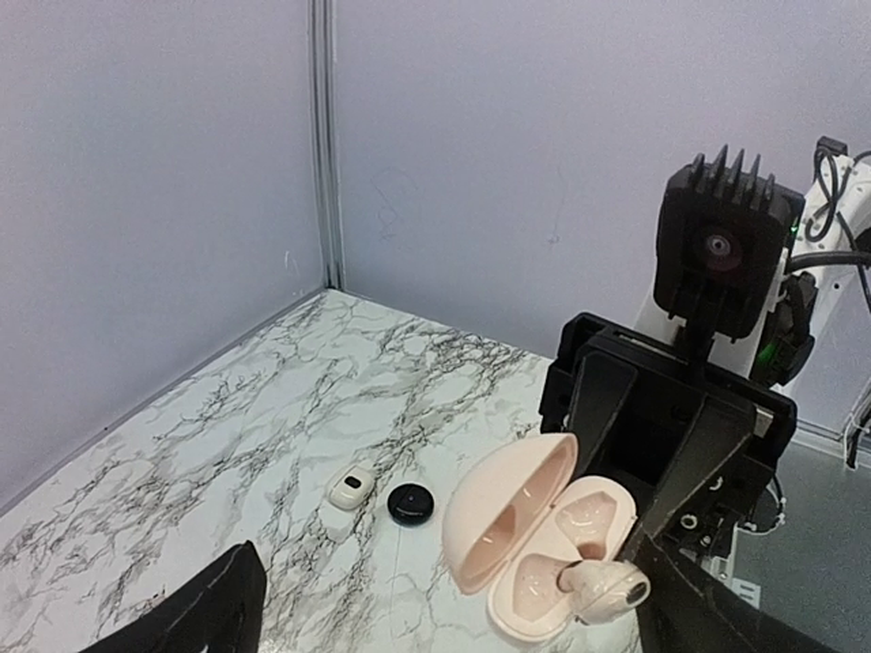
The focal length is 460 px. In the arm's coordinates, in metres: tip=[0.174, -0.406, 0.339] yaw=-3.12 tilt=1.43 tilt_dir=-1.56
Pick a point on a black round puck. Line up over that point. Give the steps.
Black round puck: at (411, 504)
Where the gripper would land: (448, 574)
Offset right in the picture ≈ -0.026 m
Offset up in the picture ≈ 0.248 m
Picture right, in the arm's axes = (cos(yaw), sin(yaw)) = (cos(-3.12), sin(-3.12)) = (-1.000, -0.022)
Picture up, in the arm's axes = (-sin(yaw), cos(yaw)) = (0.022, -1.000)
Move = offset right · picture right + offset up · picture up = -0.026 · (-1.000, -0.022) + 0.248 · (0.022, -1.000) = (0.031, -0.247) m
Target = tip + move = (0.174, -0.406) + (0.031, -0.247) = (0.205, -0.653) m
Distance to move = √(0.031² + (-0.247)²) = 0.249 m
Lined up before the move (within 0.02 m)? 0.249 ≥ 0.02, so no
